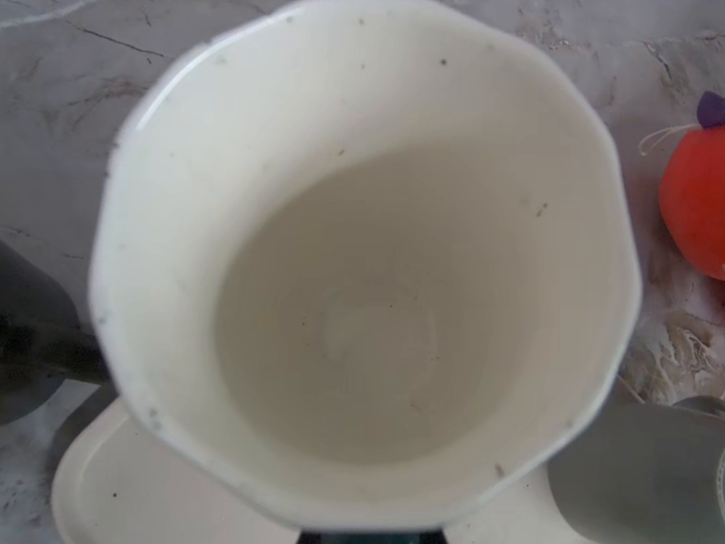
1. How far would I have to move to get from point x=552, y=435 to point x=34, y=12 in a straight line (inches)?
14.3 in
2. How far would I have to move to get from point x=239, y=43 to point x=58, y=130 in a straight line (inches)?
9.9 in
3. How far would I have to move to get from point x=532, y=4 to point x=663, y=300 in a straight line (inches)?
10.1 in
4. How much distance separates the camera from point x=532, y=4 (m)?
0.394 m
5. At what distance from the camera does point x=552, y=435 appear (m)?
0.063 m
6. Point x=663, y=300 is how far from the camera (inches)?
13.6 in
